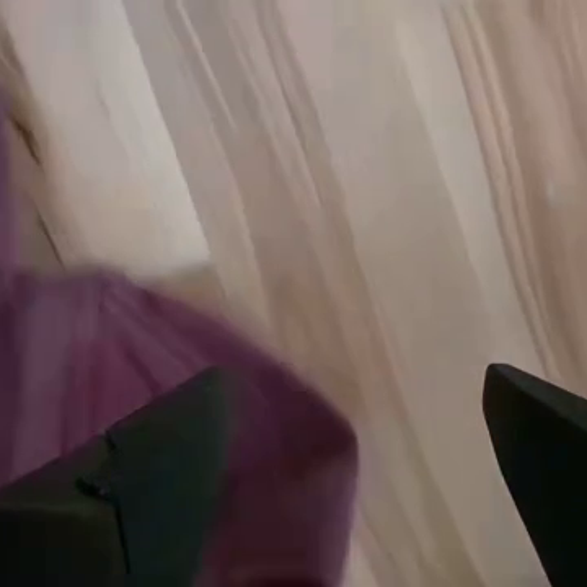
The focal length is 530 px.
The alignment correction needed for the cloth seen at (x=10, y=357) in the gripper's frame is 11.4 cm left and 2.7 cm down.
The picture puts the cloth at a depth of 17.8 cm.
